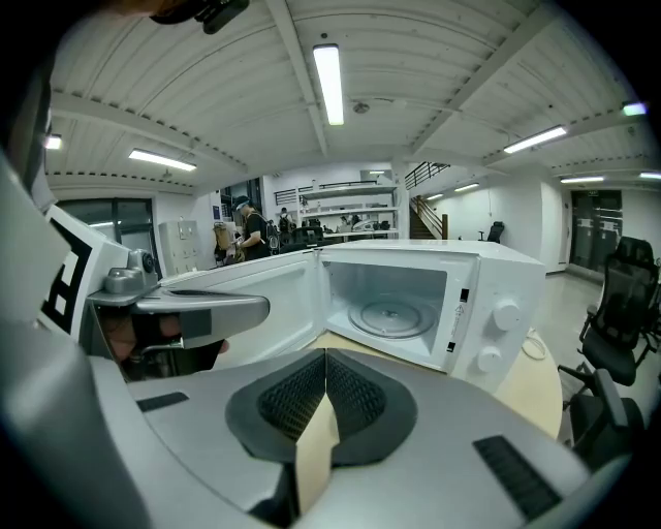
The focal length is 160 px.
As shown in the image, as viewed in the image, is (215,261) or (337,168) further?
(337,168)

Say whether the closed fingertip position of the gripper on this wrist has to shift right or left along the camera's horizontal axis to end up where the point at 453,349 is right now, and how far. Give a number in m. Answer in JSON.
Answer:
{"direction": "right", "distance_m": 0.235}

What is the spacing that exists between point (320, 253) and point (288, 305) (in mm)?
150

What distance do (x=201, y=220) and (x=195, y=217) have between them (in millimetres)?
252

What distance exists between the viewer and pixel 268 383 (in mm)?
63

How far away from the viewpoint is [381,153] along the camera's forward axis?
9.221 ft

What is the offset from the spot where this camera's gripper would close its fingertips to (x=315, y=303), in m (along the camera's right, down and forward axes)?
(-0.025, 0.037, 0.310)

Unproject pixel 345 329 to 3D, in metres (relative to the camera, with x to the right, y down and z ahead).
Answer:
(0.049, 0.158, 0.404)

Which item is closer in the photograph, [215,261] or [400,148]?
[400,148]

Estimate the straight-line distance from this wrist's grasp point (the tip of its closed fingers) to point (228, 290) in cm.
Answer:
22.2

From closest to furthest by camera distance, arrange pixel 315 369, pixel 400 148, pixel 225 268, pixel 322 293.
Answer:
1. pixel 315 369
2. pixel 225 268
3. pixel 322 293
4. pixel 400 148

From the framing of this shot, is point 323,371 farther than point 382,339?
No

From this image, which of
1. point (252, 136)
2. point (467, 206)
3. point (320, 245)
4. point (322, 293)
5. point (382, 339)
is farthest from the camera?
point (467, 206)

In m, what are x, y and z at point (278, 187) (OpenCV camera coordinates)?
(-2.025, -3.433, 5.893)

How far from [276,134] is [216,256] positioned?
3.67 metres

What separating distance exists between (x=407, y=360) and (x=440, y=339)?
0.305 feet

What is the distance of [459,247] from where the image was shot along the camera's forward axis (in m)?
0.22

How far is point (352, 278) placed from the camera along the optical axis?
0.55 meters

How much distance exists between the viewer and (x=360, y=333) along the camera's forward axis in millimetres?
376

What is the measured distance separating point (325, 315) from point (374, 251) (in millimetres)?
241

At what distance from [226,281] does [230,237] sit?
5090mm

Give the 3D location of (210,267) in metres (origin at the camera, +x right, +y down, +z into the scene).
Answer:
(-3.343, -0.090, 3.866)

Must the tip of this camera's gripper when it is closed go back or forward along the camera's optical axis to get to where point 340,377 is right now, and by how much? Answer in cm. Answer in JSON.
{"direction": "back", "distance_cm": 1.9}

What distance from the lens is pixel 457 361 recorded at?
197 millimetres

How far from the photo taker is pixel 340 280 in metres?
0.48

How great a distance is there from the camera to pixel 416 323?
1.224ft

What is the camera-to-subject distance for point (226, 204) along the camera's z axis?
464.0 centimetres
